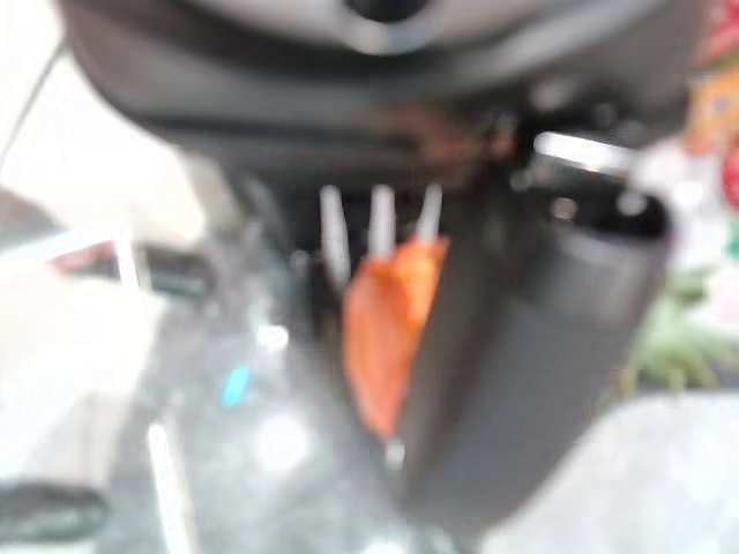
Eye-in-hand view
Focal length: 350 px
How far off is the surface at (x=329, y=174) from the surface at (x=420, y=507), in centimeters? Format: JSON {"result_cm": 7.9}
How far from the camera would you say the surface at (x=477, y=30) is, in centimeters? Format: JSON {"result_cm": 3.9}
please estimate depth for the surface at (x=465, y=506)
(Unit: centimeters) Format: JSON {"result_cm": 7.9}
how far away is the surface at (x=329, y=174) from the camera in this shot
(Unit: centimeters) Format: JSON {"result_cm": 6.8}
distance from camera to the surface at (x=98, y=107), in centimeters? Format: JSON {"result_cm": 15.0}
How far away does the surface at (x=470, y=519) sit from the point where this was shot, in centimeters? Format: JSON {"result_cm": 8.1}
